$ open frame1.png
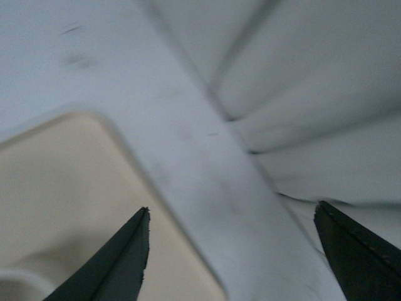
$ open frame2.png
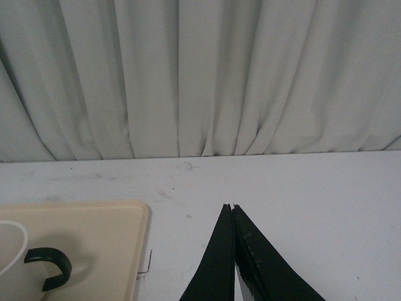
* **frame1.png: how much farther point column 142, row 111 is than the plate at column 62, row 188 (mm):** 39
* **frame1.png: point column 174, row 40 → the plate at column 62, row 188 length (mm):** 220
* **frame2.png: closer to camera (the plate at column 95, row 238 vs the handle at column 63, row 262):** handle
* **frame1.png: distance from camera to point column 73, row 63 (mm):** 282
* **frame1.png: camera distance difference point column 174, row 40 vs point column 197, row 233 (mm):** 46
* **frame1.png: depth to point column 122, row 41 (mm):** 303
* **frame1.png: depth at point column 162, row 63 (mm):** 310
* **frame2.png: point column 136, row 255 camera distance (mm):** 345
